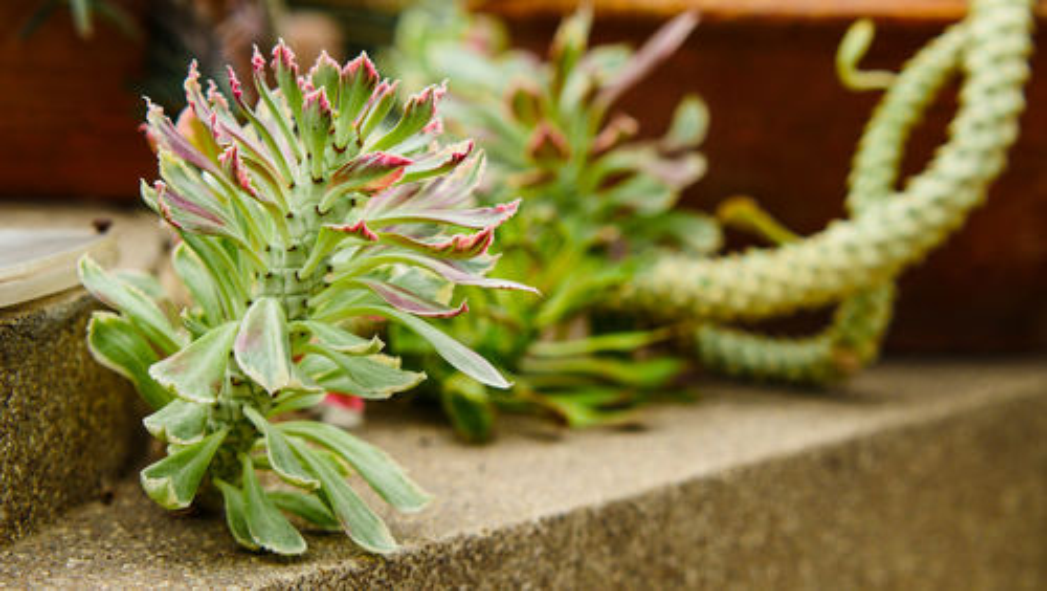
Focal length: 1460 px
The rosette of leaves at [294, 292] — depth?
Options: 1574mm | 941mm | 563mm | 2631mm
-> 563mm
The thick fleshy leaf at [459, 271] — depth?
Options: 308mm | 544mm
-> 544mm
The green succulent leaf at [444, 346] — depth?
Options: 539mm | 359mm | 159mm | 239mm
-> 539mm
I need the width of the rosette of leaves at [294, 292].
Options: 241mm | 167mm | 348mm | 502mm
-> 167mm
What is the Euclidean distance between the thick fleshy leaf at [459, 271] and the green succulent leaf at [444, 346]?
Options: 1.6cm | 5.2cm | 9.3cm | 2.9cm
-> 2.9cm
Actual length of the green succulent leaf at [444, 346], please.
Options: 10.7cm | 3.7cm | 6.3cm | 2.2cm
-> 6.3cm
